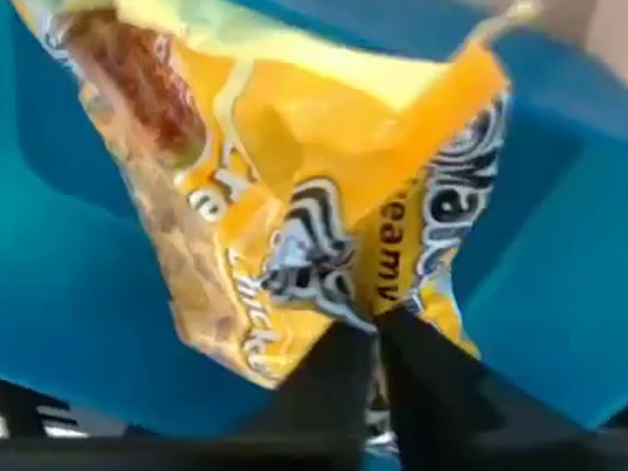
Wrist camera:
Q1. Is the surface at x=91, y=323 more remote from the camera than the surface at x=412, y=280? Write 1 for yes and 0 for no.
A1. 1

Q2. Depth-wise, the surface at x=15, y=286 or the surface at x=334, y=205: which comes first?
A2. surface at x=334, y=205

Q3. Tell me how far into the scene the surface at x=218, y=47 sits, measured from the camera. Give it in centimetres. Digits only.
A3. 7.8

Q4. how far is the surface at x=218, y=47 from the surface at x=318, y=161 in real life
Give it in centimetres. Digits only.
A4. 2.2

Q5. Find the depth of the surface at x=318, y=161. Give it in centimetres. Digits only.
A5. 7.8

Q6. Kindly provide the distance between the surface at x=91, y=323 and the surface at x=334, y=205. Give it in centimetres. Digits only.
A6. 12.7

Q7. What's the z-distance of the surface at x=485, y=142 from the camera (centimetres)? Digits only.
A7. 7.9

